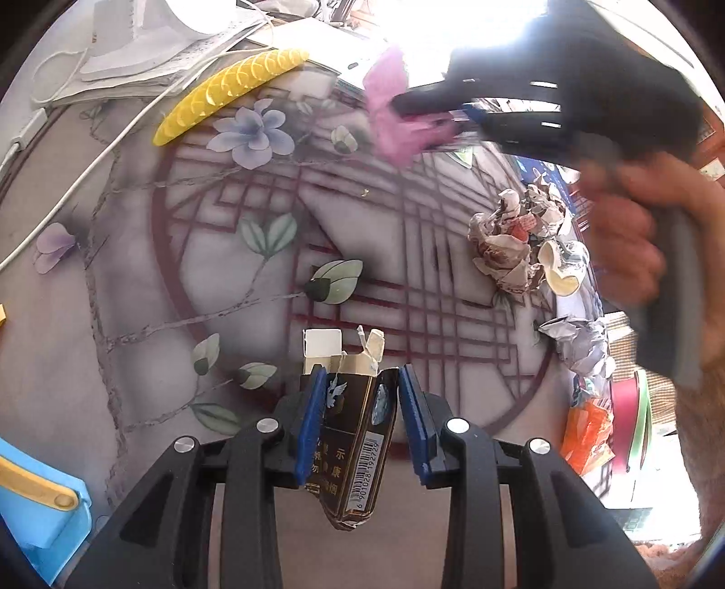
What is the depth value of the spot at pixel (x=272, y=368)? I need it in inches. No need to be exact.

5 in

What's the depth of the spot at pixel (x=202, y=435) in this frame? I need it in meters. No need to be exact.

0.11 m

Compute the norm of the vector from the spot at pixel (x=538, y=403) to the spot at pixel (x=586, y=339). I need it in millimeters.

83 mm

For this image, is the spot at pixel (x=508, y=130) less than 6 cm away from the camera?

no

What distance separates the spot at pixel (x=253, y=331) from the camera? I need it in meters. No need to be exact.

0.14 m

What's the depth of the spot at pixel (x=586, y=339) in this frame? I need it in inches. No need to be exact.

8 in

